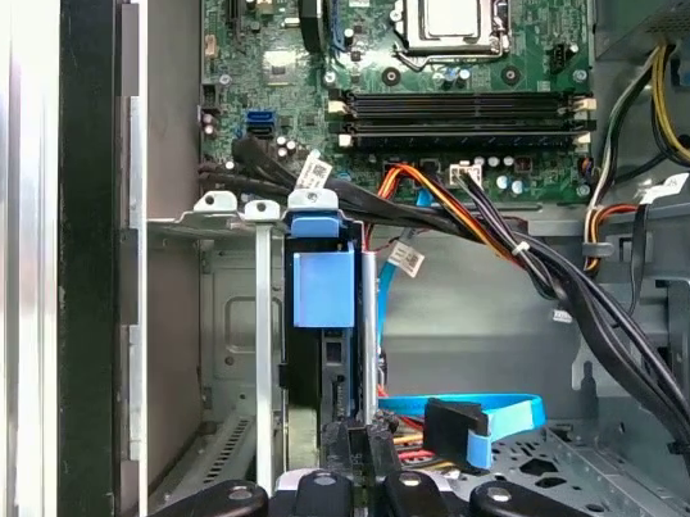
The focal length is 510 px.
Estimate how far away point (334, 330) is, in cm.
18.1
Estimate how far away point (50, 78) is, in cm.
34.2
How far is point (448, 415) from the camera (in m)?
0.14
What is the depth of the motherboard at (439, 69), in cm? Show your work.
Physical span ~ 24.4 cm
Edge pixels: (204, 69), (590, 69)
Span in the image = 590 - 204 = 386 px
Depth = focal length * physical span / span in the image = 510 * 24.4 / 386 = 32.2 cm
